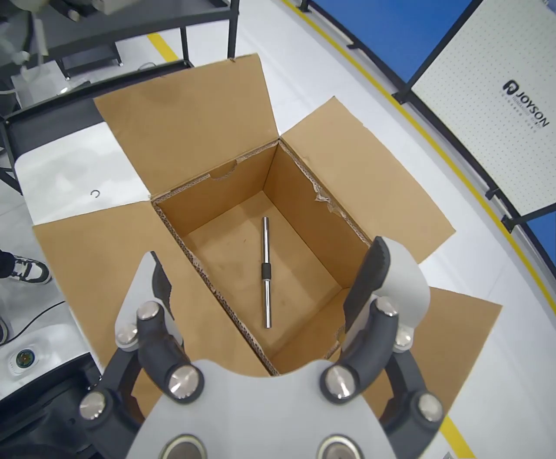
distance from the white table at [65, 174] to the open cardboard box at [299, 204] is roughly four hundred ninety-five millimetres
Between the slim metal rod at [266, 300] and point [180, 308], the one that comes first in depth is point [180, 308].
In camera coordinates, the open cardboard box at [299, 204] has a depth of four hundred eight millimetres.
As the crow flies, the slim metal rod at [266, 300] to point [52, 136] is nine hundred fifty-five millimetres.
